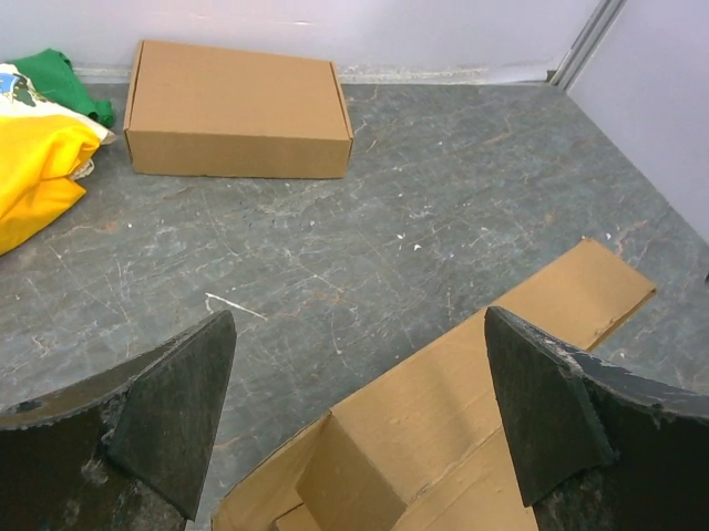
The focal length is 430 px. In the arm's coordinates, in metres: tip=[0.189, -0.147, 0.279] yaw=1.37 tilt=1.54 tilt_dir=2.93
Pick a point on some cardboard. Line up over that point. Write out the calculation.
Cardboard: at (410, 454)
Going straight down, the gripper lands at: (281, 483)
Gap right in the image ≈ 0.049 m
Gap up in the image ≈ -0.020 m, after correcting for the viewing angle (in raw pixels, the point is above the landing spot)
Image right, in the arm's axes = (cos(yaw), sin(yaw)) = (cos(1.37), sin(1.37)) = (0.199, 0.980)
Image up, in the arm's axes = (-sin(yaw), cos(yaw)) = (-0.980, 0.199)
Move = gap right × image right + gap up × image up = 0.049 × (0.199, 0.980) + (-0.020) × (-0.980, 0.199) = (0.029, 0.044) m
Goal = tip + move = (0.189, -0.147) + (0.029, 0.044) = (0.218, -0.103) m
Length of the move = √(0.029² + 0.044²) = 0.053 m
Lined up before the move (within 0.02 m)? 0.053 ≥ 0.02, so no
